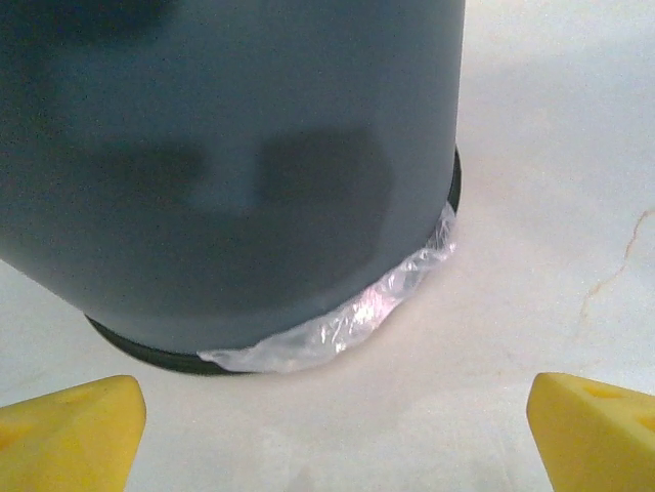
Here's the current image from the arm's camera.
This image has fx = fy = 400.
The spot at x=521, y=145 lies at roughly 22 cm from the camera.
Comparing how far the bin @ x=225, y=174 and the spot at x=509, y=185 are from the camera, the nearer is the bin @ x=225, y=174.
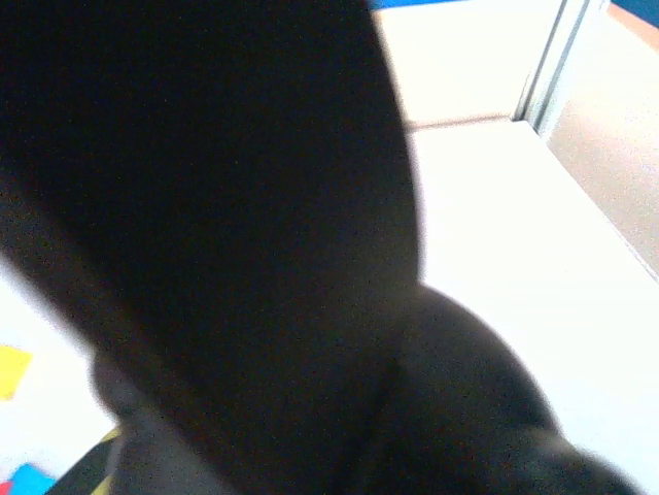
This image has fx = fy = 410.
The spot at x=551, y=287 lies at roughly 33 cm from the camera.
